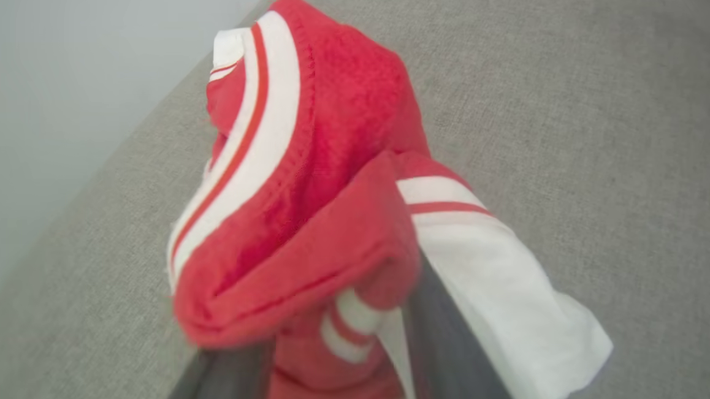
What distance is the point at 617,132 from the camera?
16.8 cm

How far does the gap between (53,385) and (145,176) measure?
5.48 inches

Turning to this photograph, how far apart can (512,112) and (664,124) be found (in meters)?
0.087

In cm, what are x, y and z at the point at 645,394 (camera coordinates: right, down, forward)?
(11.8, 7.9, 11.5)

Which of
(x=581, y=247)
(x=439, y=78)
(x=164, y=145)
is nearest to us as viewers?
(x=581, y=247)

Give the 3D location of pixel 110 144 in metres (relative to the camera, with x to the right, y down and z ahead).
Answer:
(-0.319, -0.072, 0.378)

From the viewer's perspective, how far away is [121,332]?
0.162 meters

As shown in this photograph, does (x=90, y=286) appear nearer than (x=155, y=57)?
Yes

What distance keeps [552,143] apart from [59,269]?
0.330 meters

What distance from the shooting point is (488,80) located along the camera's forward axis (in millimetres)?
199

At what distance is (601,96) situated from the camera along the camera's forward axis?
18.1 centimetres

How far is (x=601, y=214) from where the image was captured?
0.149 m

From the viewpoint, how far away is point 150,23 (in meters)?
0.369

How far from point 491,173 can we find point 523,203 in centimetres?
2.3

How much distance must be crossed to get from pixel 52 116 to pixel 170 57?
0.526ft

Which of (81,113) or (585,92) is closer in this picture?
(585,92)

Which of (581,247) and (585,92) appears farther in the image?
(585,92)

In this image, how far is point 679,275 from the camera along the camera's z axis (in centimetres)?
13.3

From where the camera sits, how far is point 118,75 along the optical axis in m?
0.359

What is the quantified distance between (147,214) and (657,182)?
1.006 feet

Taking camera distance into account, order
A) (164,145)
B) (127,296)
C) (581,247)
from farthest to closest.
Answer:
(164,145) > (127,296) > (581,247)

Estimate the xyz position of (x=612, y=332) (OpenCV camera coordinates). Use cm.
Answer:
(11.1, 5.8, 12.6)

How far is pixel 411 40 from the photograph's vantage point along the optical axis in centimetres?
23.3
